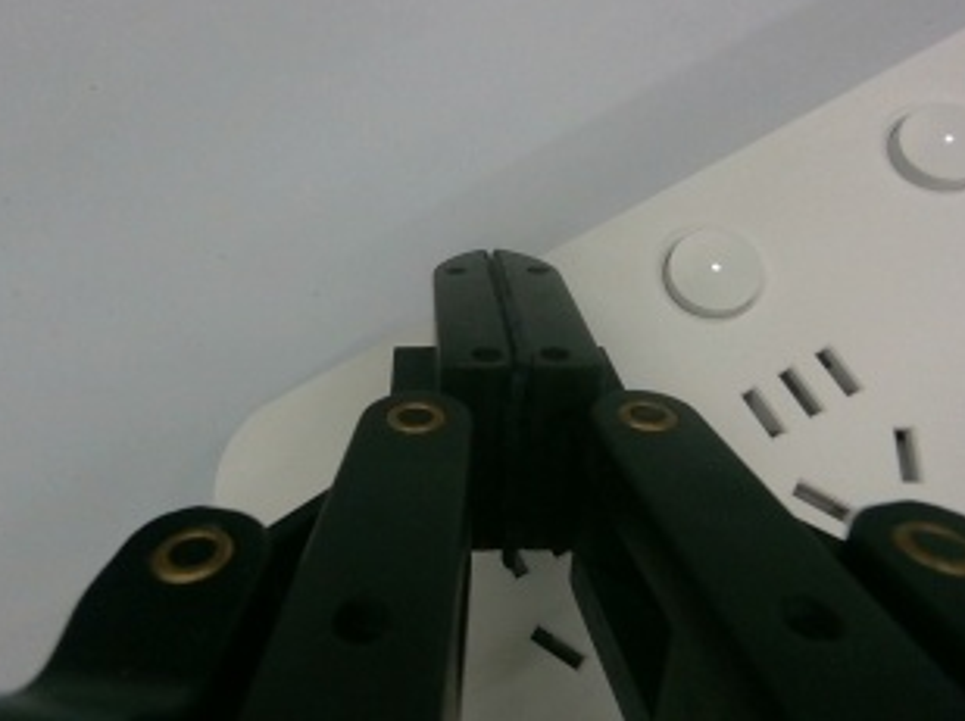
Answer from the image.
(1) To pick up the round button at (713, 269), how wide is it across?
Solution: 1.5 cm.
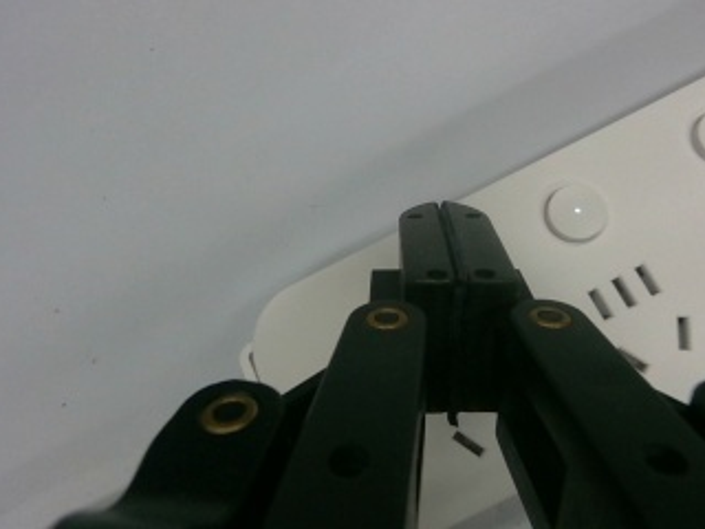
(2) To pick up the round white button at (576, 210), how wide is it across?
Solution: 1.5 cm.
